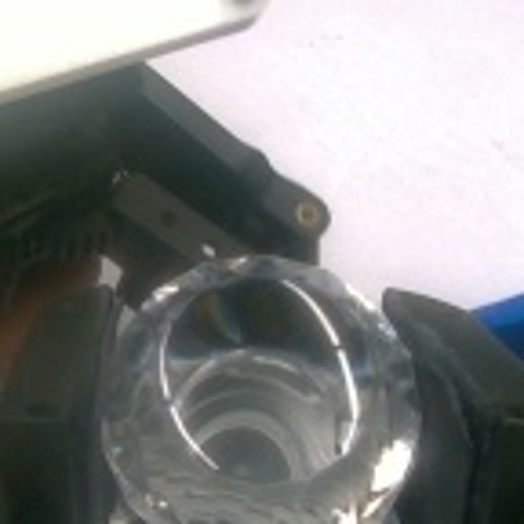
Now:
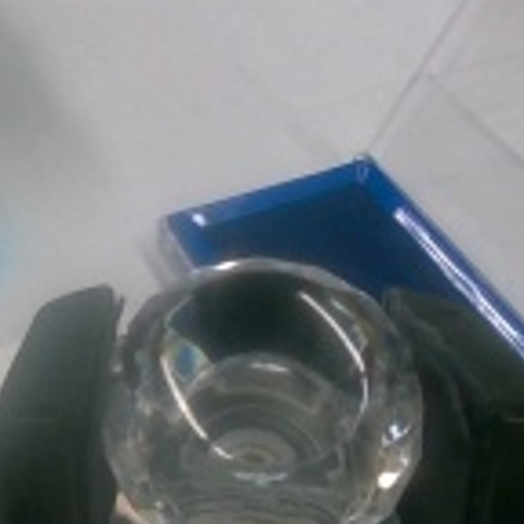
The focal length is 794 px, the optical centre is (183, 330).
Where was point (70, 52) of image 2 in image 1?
[313, 137]
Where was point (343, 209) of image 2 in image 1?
out of view
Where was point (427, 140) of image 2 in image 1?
out of view
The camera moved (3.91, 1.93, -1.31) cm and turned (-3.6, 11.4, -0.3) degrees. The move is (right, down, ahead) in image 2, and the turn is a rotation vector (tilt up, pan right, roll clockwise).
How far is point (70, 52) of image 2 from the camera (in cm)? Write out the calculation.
Same point in image 1: (313, 137)
Lens distortion: small
Without the rotation = (313, 137) rotated by (3.6, -11.4, 0.3) degrees = (156, 86)
Disparity in x = 156 − 70 = 86 px
Pixels from centre = 156 − 183 = -27 px
Depth = (focal length × move right − pixels from centre × move ahead) ÷ disparity = (794 × 3.91 − (-27) × (-1.31)) ÷ 86 = (3104.54 − 35.37) ÷ 86 = 3069.17 ÷ 86 = 35.7 cm
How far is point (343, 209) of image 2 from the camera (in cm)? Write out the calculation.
Same point in image 1: out of view, so can't triangulate
Depth ≈ 28.0 cm
